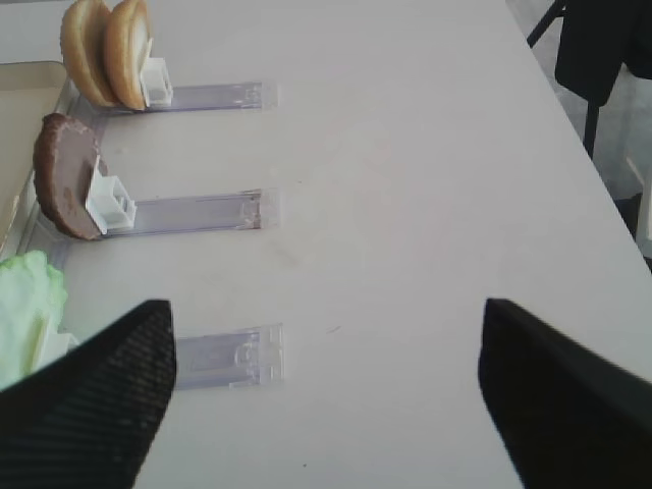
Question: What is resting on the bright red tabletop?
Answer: The tabletop is white, not red, and toy food pieces and clear plastic strips are on it.

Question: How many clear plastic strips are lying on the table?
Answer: There are three clear plastic strips on the table.

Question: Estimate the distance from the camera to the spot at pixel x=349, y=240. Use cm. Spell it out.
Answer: Thirty-six centimetres.

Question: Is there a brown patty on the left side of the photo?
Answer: Yes, a brown patty is on the left side.

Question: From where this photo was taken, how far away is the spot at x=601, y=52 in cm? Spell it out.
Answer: One hundred one centimetres.

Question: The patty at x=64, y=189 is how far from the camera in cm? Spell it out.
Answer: Thirty centimetres.

